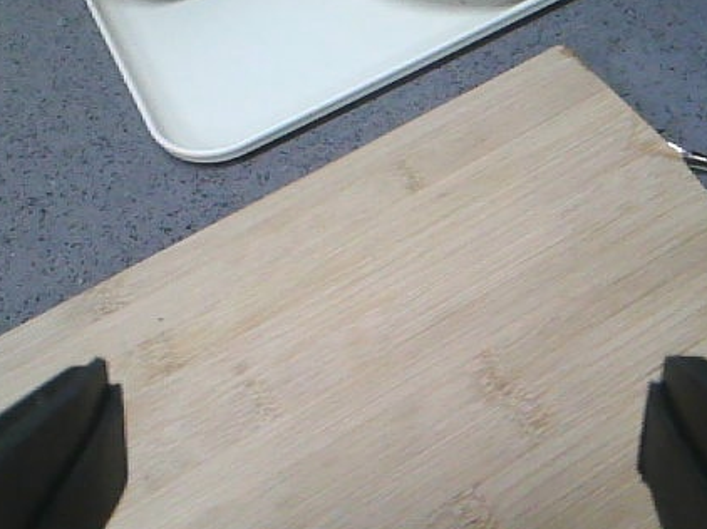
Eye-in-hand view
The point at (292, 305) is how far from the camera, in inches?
12.7 inches.
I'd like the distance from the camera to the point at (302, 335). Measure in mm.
315 millimetres.
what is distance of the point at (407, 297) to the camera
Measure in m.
0.317 metres.
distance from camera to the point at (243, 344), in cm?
31.7 centimetres.
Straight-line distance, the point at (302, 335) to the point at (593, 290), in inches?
4.4 inches.
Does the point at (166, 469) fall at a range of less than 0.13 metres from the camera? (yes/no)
No.
